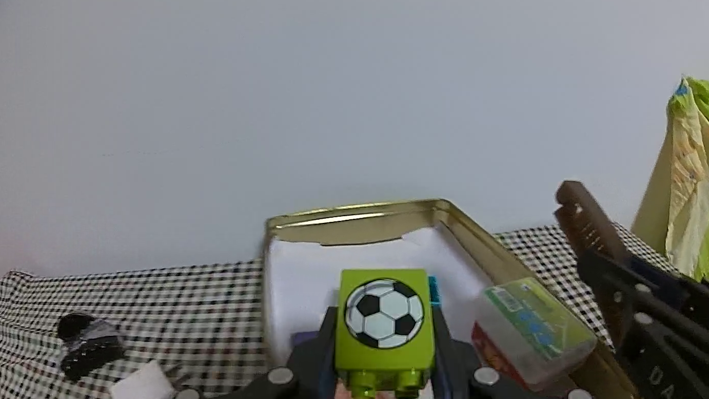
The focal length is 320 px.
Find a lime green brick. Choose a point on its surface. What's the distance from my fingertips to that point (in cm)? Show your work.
Where the fingertips would meet: pixel (384, 318), depth ≈ 13.1 cm
Lime green brick: pixel (383, 321), depth ≈ 10.2 cm
Forward = object depth - fingertip depth = 10.2 - 13.1 = -2.9 cm
Right of the fingertips ≈ 0.0 cm
Down from the fingertips ≈ -0.6 cm
Straight-line distance = √(forward² + right² + down²) = √((-2.9)² + 0.0² + (-0.6)²) = 3.0 cm
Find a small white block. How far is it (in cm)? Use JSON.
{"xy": [141, 393], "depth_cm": 13.8}
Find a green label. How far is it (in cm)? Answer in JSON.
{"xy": [531, 328], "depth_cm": 17.1}
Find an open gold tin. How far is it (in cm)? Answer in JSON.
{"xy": [357, 215], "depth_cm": 32.7}
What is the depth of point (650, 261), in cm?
34.7
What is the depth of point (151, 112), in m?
0.23
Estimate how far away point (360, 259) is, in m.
0.32
